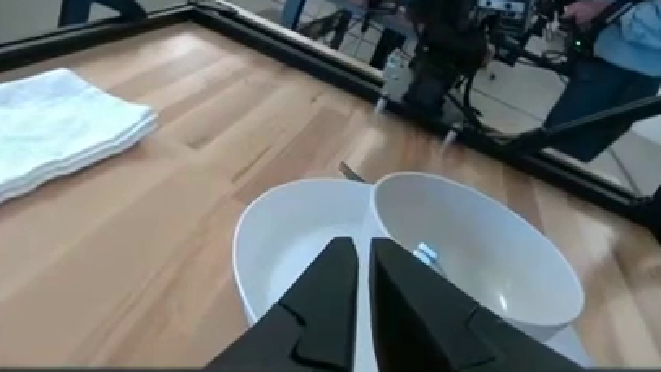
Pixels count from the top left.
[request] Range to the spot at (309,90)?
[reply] about 72.3 cm
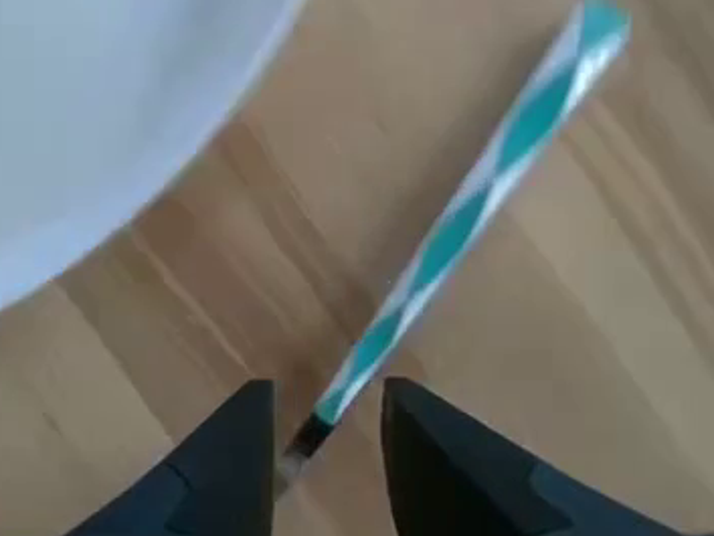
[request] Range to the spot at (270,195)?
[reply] about 14.7 cm
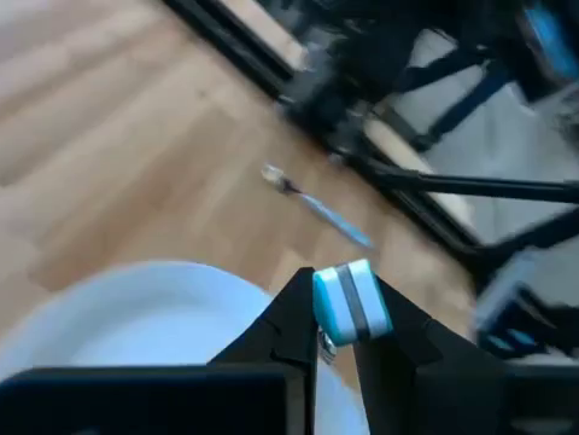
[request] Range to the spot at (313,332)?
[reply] about 7.2 cm
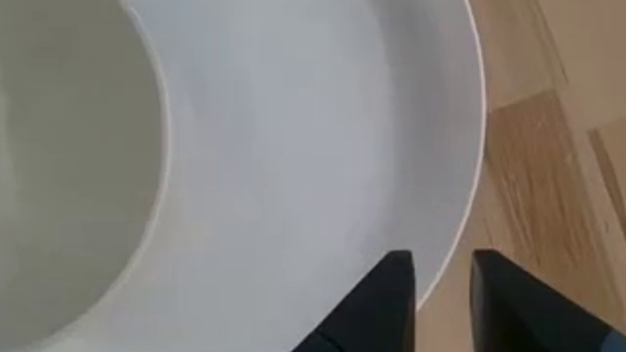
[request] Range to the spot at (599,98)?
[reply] about 25.8 cm
